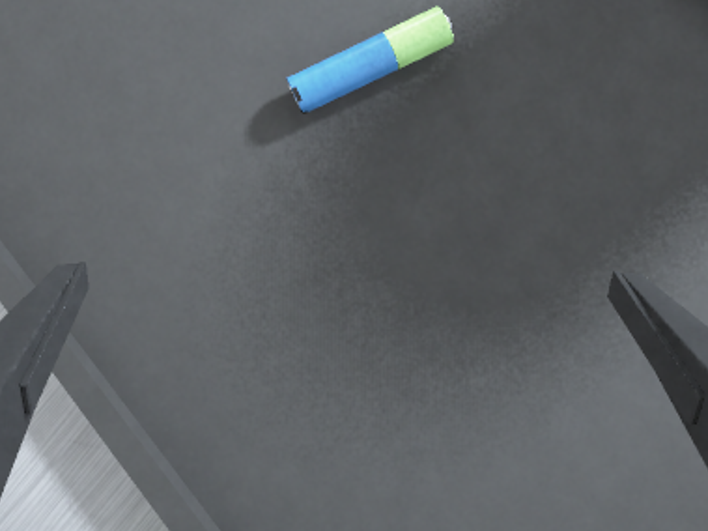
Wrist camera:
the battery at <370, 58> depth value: 0.200 meters
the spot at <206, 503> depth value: 0.200 meters
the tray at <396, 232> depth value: 0.205 meters
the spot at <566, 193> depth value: 0.203 meters
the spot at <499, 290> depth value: 0.202 meters
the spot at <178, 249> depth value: 0.208 meters
